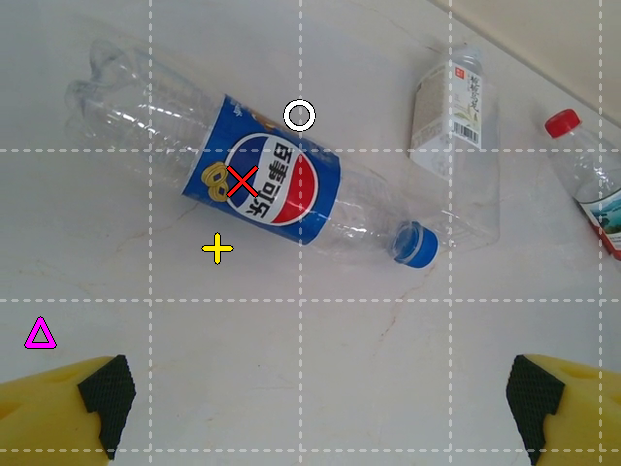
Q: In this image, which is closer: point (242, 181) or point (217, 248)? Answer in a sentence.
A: I'd say point (242, 181).
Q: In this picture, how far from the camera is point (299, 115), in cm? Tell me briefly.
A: Roughly 28.8 centimetres from the viewpoint.
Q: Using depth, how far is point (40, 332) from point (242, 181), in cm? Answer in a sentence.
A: It comes to 11.9 centimetres.
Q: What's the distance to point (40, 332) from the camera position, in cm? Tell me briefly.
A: 17.9 centimetres, roughly.
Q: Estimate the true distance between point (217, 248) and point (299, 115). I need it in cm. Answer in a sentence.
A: It comes to 12.3 centimetres.
